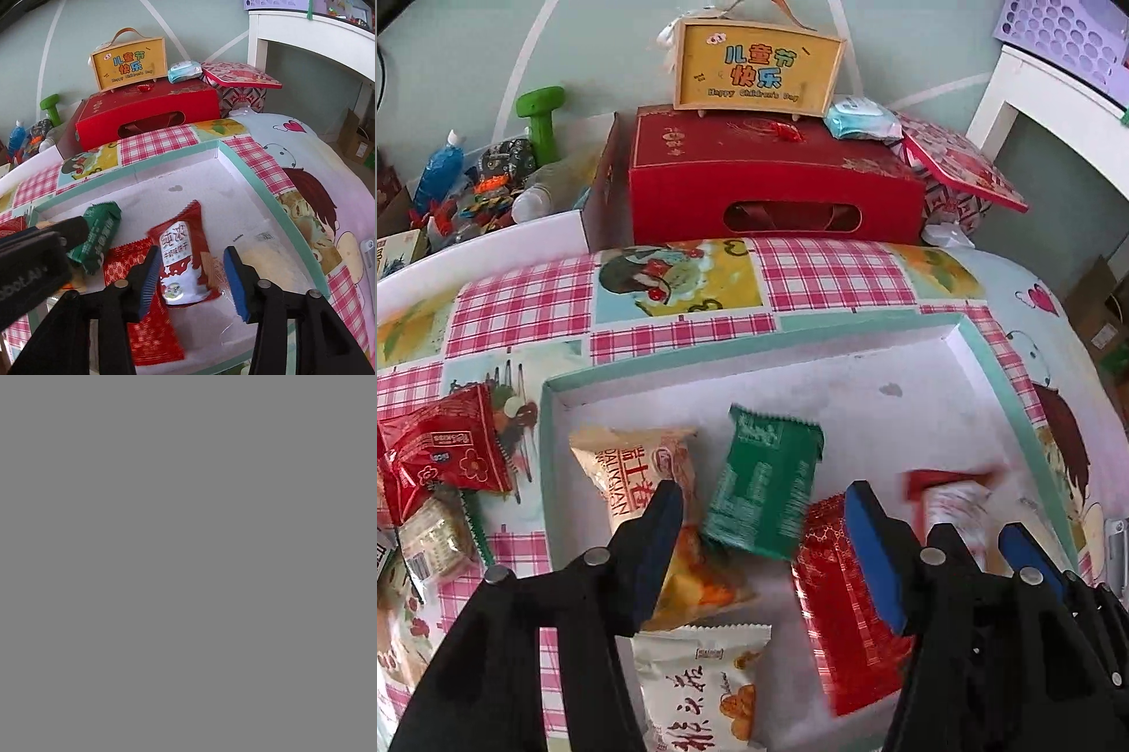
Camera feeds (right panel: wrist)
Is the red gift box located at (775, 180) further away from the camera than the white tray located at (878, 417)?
yes
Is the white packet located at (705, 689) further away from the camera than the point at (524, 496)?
no
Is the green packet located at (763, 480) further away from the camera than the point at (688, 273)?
no
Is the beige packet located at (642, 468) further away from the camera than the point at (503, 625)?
yes
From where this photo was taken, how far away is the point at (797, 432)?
around 0.169 meters
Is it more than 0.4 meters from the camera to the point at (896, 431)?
no
